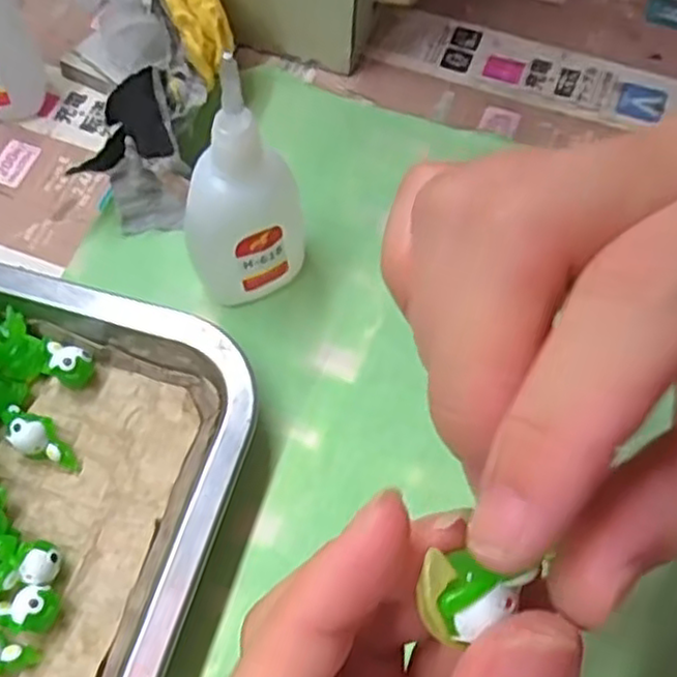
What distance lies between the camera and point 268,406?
274 mm

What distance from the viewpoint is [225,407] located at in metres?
0.253

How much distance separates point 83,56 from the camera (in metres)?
0.349

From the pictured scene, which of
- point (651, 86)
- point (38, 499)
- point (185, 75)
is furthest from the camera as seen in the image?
point (651, 86)

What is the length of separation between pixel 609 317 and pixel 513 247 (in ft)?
0.056

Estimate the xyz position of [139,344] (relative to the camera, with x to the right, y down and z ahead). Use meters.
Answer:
(-0.074, 0.003, 0.271)

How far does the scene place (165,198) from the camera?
311 millimetres

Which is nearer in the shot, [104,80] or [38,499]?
[38,499]

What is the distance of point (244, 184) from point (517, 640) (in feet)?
0.602

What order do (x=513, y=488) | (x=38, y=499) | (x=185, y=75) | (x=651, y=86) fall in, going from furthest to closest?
(x=651, y=86) → (x=185, y=75) → (x=38, y=499) → (x=513, y=488)

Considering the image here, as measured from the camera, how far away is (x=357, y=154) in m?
0.337

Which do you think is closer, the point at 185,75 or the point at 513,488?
the point at 513,488

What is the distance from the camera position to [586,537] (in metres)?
0.111

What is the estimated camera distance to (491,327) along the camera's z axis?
0.112 m

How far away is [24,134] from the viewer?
0.338 meters

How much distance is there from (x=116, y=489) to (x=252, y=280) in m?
0.095

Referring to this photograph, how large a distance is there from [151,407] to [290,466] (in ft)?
0.186

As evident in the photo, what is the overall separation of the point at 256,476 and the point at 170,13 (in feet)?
0.622

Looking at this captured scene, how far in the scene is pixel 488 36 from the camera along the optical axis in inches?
14.62

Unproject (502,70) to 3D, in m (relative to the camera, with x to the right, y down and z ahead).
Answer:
(0.073, -0.118, 0.363)

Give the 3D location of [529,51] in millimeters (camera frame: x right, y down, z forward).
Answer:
(86, -128, 368)

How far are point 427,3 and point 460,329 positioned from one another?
311 millimetres

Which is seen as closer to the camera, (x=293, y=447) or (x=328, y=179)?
(x=293, y=447)
